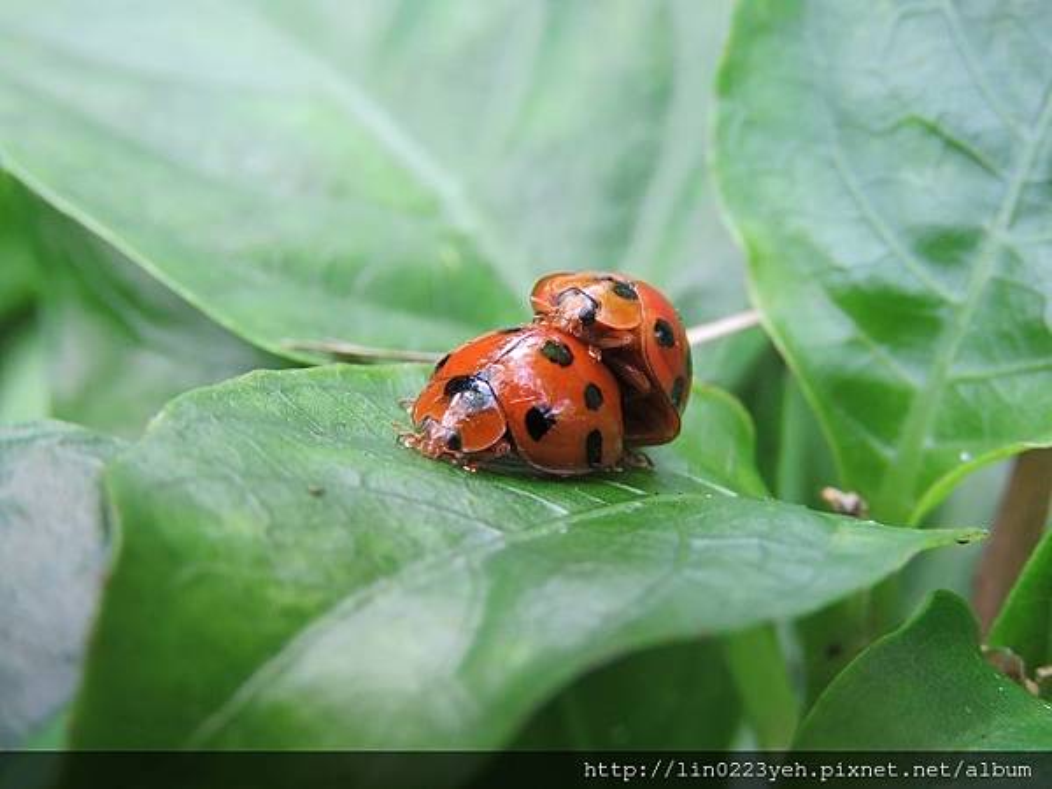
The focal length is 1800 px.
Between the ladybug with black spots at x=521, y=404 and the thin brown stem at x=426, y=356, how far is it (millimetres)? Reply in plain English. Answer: Measured in 3D, the distance from the thin brown stem at x=426, y=356 to the ladybug with black spots at x=521, y=404 is 11 millimetres.
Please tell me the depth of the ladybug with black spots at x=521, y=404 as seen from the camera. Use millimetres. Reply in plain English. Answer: From where the picture was taken, the ladybug with black spots at x=521, y=404 is about 61 millimetres away.
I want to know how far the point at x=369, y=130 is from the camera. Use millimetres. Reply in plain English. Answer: From the lens, the point at x=369, y=130 is about 80 millimetres away.
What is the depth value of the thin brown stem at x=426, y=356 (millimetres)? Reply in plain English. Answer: The distance from the camera to the thin brown stem at x=426, y=356 comes out to 70 millimetres.
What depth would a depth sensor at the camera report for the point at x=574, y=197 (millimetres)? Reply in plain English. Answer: The estimated depth of the point at x=574, y=197 from the camera is 78 millimetres.
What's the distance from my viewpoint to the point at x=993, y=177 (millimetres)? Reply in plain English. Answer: The camera depth at the point at x=993, y=177 is 64 millimetres.
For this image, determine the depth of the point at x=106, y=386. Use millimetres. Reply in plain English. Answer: The camera is separated from the point at x=106, y=386 by 78 millimetres.
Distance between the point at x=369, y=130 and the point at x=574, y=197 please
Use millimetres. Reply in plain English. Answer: Measured point to point, the point at x=369, y=130 and the point at x=574, y=197 are 10 millimetres apart.
